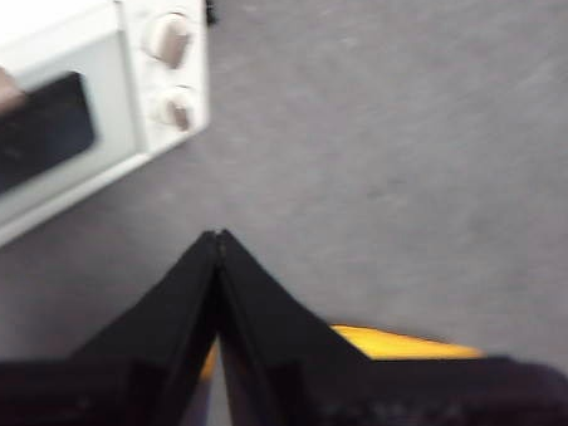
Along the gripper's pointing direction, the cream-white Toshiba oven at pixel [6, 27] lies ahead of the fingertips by 23.2 cm.
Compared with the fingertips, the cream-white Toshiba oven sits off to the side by 12.4 cm left.
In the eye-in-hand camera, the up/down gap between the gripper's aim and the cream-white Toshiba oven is 1.2 cm up.
